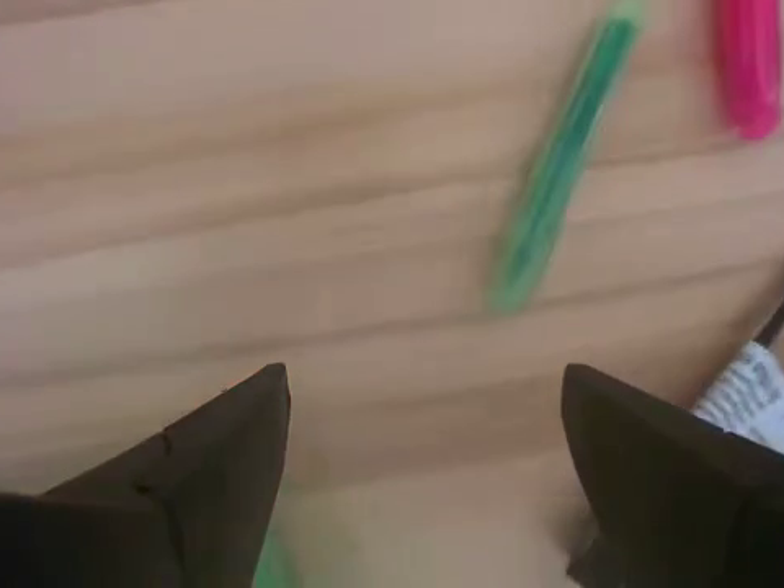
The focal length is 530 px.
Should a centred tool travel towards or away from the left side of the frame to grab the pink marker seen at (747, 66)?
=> Away from
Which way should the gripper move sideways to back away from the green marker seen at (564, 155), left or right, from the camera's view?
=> Left
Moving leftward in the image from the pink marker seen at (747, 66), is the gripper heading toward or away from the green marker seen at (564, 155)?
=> Toward
